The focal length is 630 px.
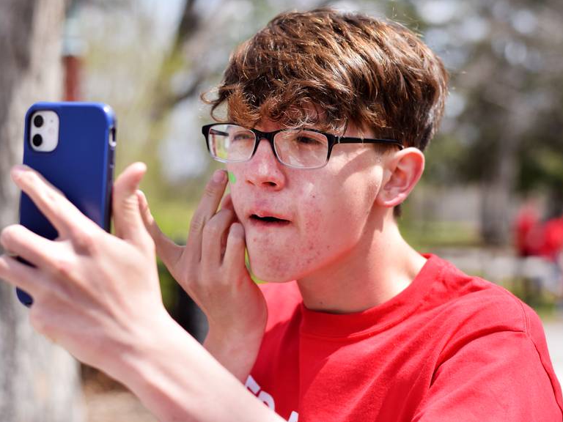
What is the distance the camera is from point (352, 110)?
5.19 feet

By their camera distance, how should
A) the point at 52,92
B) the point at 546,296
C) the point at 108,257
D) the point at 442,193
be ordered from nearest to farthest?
the point at 108,257 → the point at 52,92 → the point at 546,296 → the point at 442,193

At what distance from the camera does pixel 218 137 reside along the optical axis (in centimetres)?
183

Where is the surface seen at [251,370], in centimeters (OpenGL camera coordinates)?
(-8, -44, -175)

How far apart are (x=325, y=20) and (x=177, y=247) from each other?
0.73 metres

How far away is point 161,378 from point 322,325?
713mm

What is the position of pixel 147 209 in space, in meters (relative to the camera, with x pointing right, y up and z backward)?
(-0.29, 0.00, -1.39)

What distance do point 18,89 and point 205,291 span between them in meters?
2.86

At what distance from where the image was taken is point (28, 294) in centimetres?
116

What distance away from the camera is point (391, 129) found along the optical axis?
167cm

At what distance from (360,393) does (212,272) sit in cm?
48

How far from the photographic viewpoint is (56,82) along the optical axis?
426 centimetres

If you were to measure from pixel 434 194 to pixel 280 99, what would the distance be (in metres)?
37.0

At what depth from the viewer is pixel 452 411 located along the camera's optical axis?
4.05 feet

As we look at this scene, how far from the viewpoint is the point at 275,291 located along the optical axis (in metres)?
2.05

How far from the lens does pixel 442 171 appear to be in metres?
32.8

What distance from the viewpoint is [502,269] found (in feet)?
55.6

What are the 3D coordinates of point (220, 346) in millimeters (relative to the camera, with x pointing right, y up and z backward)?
(-168, -371, -1732)

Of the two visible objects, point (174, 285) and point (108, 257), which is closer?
point (108, 257)

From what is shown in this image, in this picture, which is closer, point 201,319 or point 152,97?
point 201,319

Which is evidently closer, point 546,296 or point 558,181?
point 546,296

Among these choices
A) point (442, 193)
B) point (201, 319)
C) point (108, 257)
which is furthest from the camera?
point (442, 193)

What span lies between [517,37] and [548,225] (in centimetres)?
988
